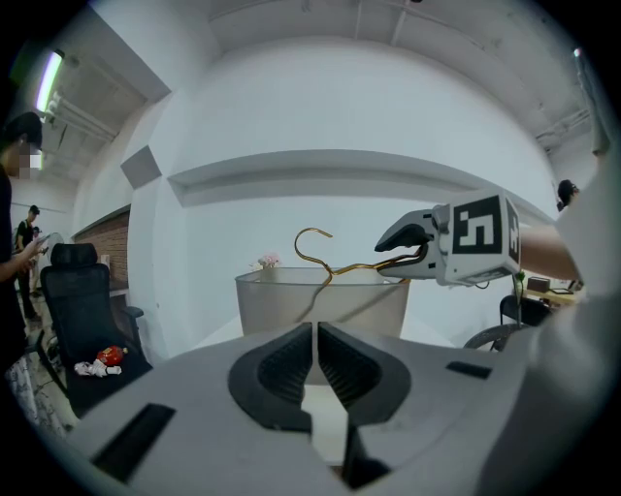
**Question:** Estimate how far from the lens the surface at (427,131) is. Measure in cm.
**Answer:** 52.1 centimeters

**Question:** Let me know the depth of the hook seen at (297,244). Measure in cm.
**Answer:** 70.3 centimeters

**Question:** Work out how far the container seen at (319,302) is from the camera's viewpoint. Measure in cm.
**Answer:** 23.4 centimeters

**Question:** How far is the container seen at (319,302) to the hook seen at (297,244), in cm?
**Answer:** 48.8 centimeters

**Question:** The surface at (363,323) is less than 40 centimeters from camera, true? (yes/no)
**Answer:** yes

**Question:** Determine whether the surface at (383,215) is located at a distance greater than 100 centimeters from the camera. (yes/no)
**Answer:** no

